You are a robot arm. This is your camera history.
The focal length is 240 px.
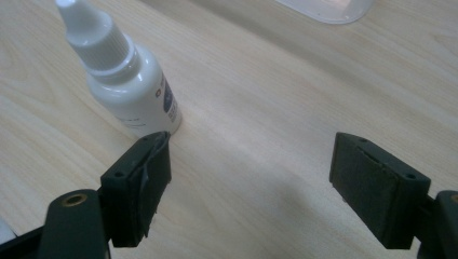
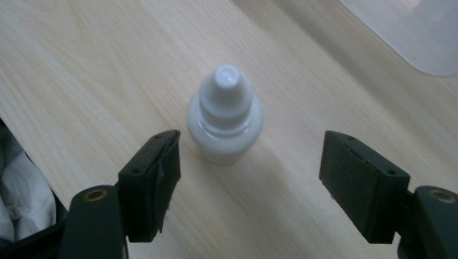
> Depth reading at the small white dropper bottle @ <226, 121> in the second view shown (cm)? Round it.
7 cm.
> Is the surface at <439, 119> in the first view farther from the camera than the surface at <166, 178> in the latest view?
Yes.
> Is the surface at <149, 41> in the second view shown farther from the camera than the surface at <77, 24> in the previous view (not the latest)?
Yes.
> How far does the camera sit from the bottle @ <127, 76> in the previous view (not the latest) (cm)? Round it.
9 cm.
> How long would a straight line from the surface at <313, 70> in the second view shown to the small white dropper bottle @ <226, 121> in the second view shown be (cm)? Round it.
10 cm.
